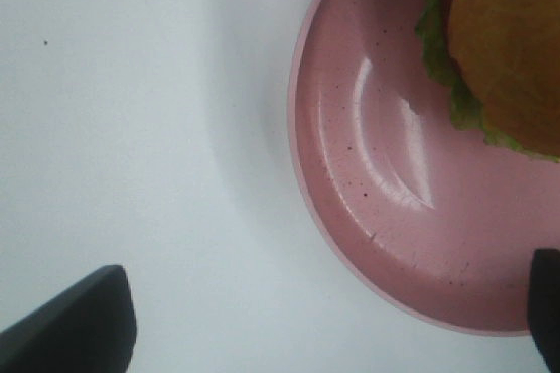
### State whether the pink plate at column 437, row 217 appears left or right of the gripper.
right

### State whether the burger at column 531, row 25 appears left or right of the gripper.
right

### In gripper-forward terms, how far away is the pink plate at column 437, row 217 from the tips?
4.7 inches

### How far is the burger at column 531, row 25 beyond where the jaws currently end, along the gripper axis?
2.0 inches

